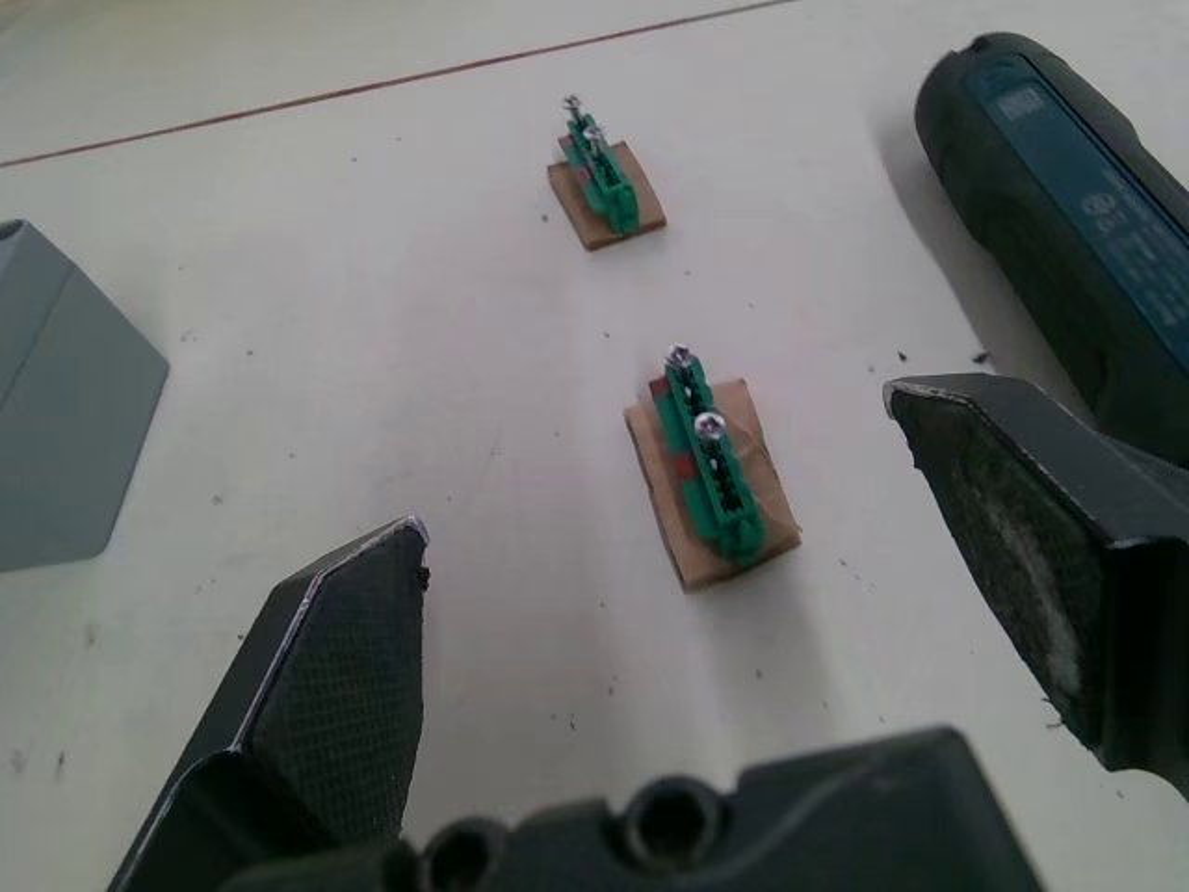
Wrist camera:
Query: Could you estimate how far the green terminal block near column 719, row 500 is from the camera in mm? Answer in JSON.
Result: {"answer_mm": 147}
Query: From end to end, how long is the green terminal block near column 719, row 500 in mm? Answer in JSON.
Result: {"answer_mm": 46}
